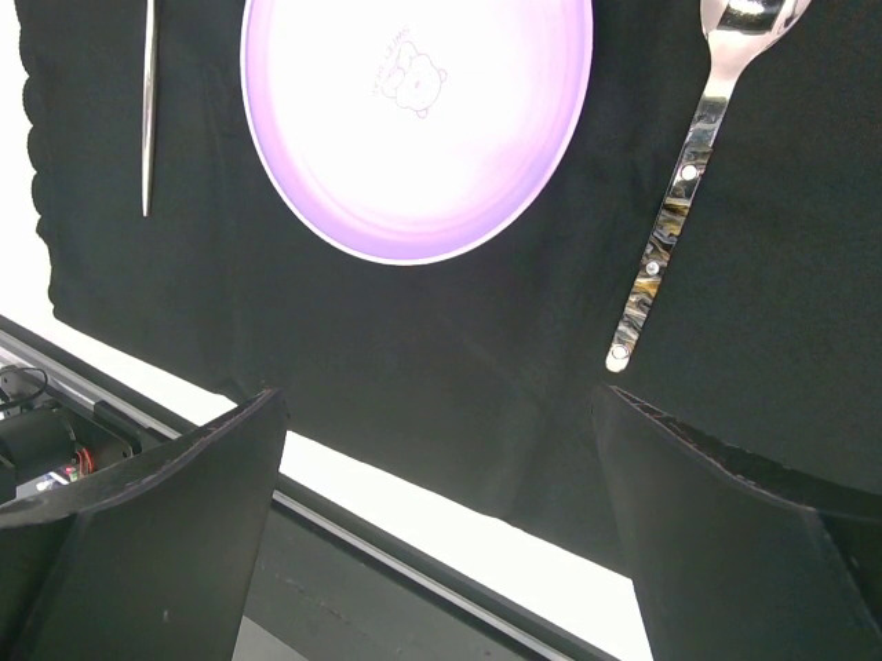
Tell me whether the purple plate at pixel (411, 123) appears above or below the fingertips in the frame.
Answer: above
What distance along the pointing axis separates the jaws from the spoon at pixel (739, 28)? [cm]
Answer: 15.8cm
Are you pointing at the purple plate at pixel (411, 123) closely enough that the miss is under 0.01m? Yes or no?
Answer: no
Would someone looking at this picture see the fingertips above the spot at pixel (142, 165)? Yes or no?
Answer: no
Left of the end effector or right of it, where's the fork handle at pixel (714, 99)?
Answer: right
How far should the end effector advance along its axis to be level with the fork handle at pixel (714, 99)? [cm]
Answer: 14.9cm
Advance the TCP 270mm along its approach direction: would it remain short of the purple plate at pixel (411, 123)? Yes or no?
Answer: no
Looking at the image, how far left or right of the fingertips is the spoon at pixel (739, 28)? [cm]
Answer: right: 12.4cm
